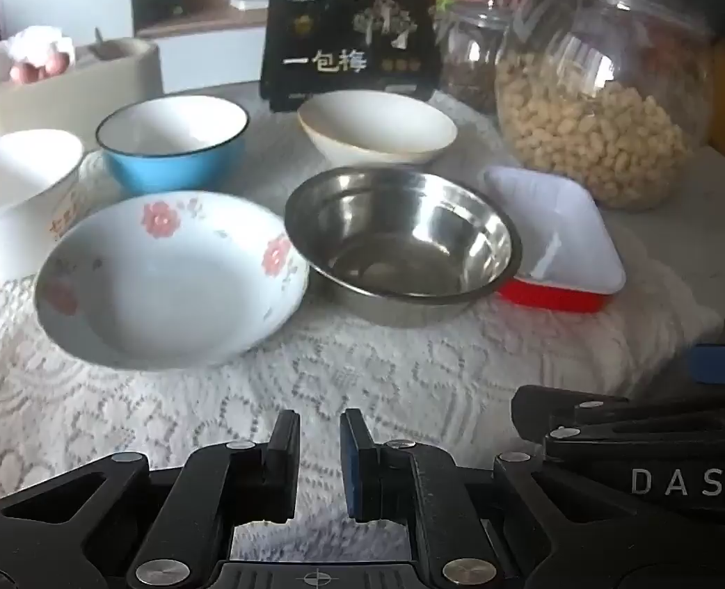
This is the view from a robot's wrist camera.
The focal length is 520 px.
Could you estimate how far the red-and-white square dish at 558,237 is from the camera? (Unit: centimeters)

Approximately 47.8 centimeters.

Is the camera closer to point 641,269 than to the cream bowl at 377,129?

Yep

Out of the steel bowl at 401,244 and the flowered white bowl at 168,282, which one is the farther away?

My answer is the steel bowl.

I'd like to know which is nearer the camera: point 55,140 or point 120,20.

point 55,140

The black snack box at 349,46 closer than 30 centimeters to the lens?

Nope

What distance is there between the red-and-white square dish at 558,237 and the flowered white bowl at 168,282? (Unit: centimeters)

Close to 35.4 centimeters.

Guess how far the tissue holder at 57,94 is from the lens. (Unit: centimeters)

About 44.2 centimeters from the camera.

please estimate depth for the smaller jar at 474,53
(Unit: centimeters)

About 65.6 centimeters.

